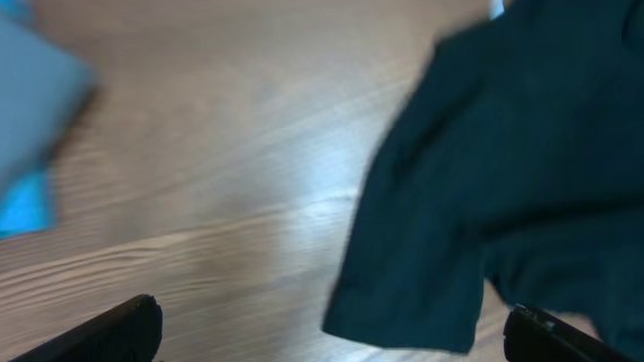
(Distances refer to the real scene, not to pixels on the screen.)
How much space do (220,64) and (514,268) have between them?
1.251ft

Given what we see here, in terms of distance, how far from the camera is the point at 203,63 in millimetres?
378

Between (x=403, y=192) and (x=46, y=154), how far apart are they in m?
0.345

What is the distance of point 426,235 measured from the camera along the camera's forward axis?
0.382m

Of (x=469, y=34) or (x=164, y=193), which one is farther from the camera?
(x=469, y=34)

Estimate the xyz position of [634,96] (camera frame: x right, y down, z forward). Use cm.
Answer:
(37.8, -10.2, 42.4)

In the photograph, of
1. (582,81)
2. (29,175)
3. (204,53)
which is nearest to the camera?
(29,175)

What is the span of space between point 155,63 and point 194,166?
0.112m

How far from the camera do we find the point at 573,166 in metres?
0.409

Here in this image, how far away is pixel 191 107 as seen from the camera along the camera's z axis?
0.372 m

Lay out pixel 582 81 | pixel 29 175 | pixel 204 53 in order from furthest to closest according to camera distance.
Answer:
1. pixel 582 81
2. pixel 204 53
3. pixel 29 175

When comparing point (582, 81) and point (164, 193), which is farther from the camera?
point (582, 81)

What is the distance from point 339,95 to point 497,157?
0.620 ft

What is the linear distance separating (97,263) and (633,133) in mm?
605

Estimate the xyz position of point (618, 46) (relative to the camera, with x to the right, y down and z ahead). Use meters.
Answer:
(0.361, -0.164, 0.428)

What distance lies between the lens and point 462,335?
376 millimetres

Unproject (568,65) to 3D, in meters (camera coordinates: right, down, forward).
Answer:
(0.292, -0.137, 0.420)

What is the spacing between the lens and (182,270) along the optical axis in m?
0.356

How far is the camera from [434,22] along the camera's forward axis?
40.9cm

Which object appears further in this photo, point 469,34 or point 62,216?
point 469,34

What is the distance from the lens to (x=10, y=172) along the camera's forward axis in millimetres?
299

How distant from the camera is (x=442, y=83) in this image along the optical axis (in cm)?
40.1
